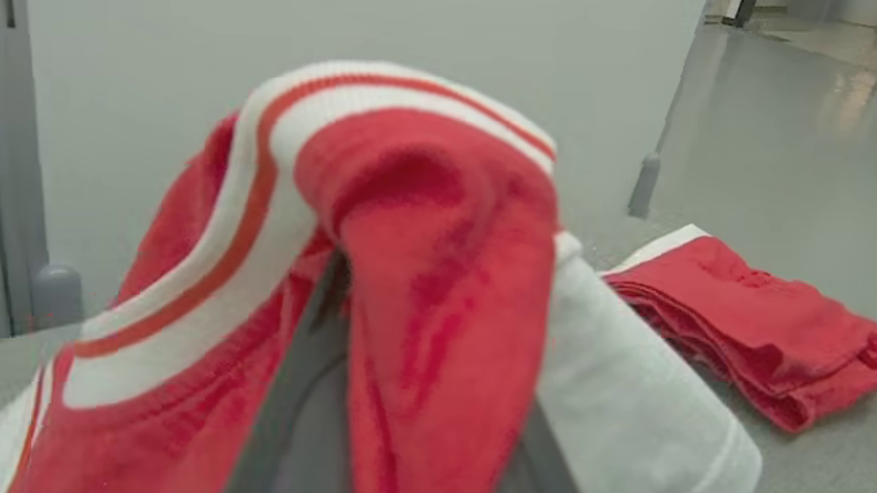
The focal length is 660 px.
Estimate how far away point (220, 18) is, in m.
0.624
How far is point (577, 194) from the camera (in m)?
1.076
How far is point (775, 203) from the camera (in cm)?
176.0
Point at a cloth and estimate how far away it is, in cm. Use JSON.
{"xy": [804, 356], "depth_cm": 35.5}
